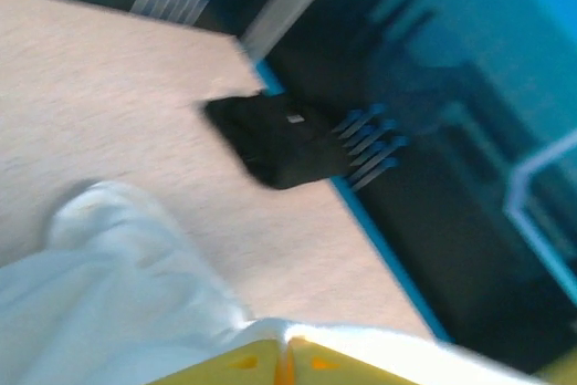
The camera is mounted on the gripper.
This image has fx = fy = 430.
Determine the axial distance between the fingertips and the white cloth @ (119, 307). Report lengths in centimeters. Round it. approximately 18 cm
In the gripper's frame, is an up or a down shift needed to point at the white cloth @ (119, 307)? down
